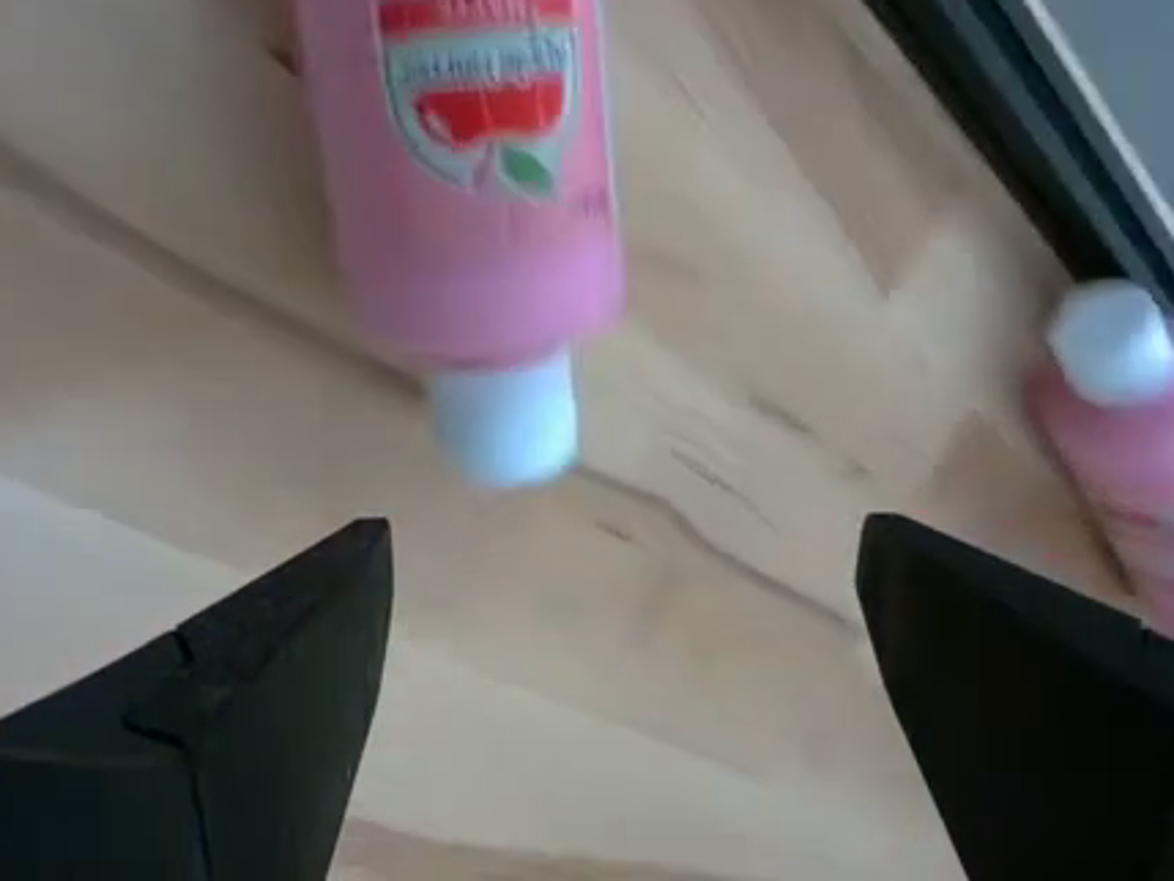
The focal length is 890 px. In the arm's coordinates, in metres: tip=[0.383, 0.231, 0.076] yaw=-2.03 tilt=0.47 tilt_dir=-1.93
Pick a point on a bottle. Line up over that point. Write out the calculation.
Bottle: pixel (450, 157)
Where the gripper would land: (469, 426)
Gap right in the picture ≈ -0.006 m
Gap up in the picture ≈ 0.045 m
Picture right, in the arm's axes = (cos(yaw), sin(yaw)) = (cos(-2.03), sin(-2.03)) = (-0.443, -0.896)
Picture up, in the arm's axes = (-sin(yaw), cos(yaw)) = (0.896, -0.443)
Move = gap right * picture right + gap up * picture up = -0.006 * (-0.443, -0.896) + 0.045 * (0.896, -0.443) = (0.043, -0.015) m
New position = tip + move = (0.383, 0.231) + (0.043, -0.015) = (0.426, 0.216) m
Length of the move = sqrt(0.043^2 + (-0.015)^2) = 0.046 m
Already lined up (within 0.02 m)? 0.046 >= 0.02, so no
